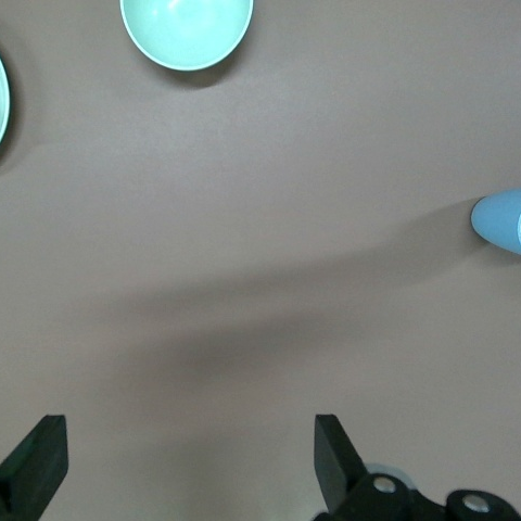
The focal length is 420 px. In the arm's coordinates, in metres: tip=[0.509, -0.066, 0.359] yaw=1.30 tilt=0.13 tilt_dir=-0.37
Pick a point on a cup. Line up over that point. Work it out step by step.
Cup: at (495, 216)
Spot straight below the gripper: (213, 253)
Offset right in the image: about 0.311 m
Offset up in the image: about 0.046 m
Image right, in the arm's axes = (cos(yaw), sin(yaw)) = (cos(1.30), sin(1.30)) = (0.267, 0.964)
Image up, in the arm's axes = (-sin(yaw), cos(yaw)) = (-0.964, 0.267)
Move = offset right * image right + offset up * image up = 0.311 * (0.267, 0.964) + 0.046 * (-0.964, 0.267) = (0.039, 0.312) m
Target = tip + move = (0.509, -0.066) + (0.039, 0.312) = (0.548, 0.246) m
Distance to move = sqrt(0.039^2 + 0.312^2) = 0.314 m
Lined up already (within 0.02 m)? 0.314 >= 0.02, so no
